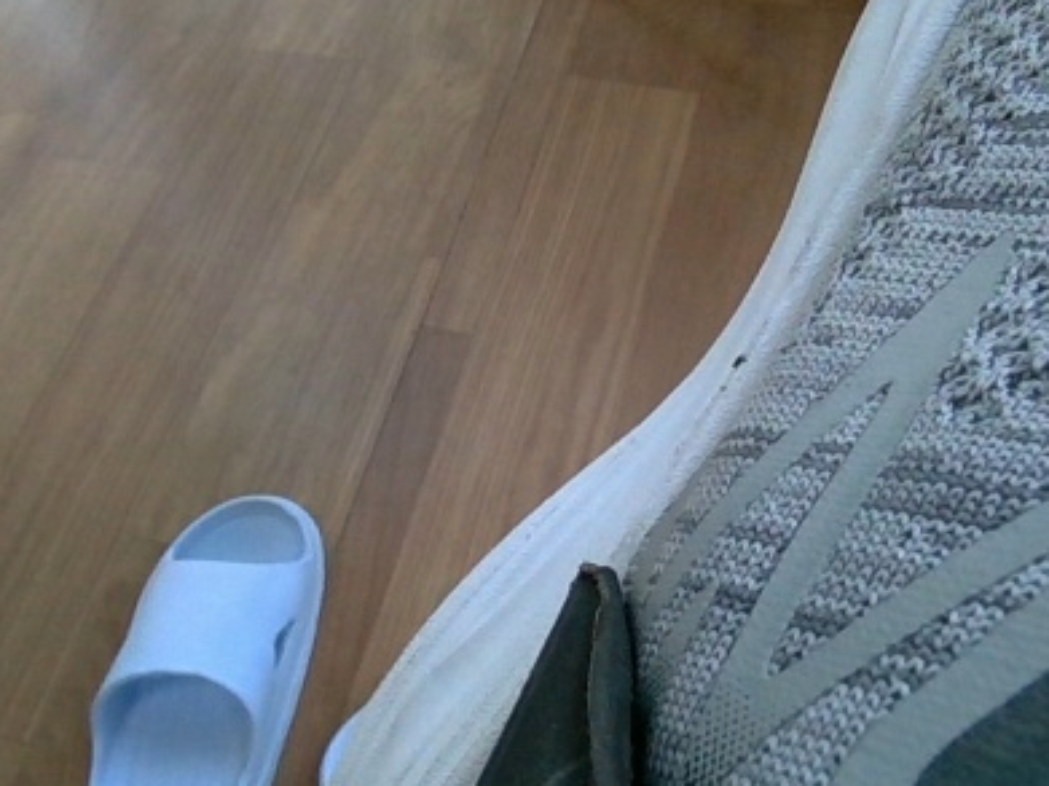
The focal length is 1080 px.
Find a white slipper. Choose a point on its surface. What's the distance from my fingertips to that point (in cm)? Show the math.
Where the fingertips would meet: pixel (625, 600), depth ≈ 10.2 cm
White slipper: pixel (202, 682), depth ≈ 55.6 cm
Forward = object depth - fingertip depth = 55.6 - 10.2 = 45.4 cm
Right of the fingertips ≈ -18.0 cm
Down from the fingertips ≈ 13.9 cm
Total distance = √(forward² + right² + down²) = √(45.4² + (-18.0)² + 13.9²) = 50.8 cm
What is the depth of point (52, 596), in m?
0.606
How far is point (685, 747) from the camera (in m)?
0.074
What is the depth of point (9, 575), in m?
0.615
